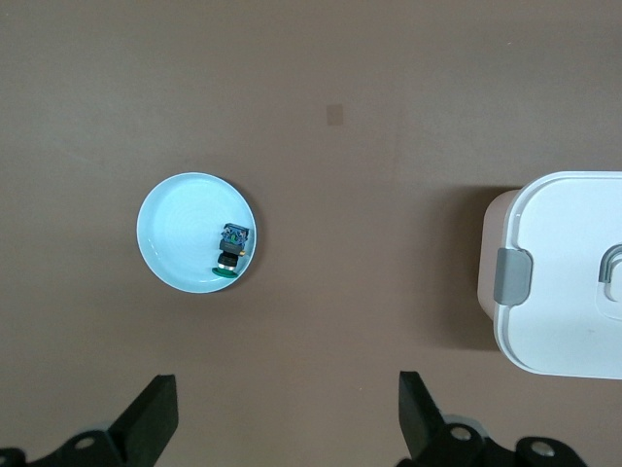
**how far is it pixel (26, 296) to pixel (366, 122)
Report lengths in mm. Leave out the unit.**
617

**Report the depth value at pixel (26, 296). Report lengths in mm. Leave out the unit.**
617

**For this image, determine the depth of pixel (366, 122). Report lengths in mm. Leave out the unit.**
553

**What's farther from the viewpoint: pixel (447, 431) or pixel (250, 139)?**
pixel (250, 139)

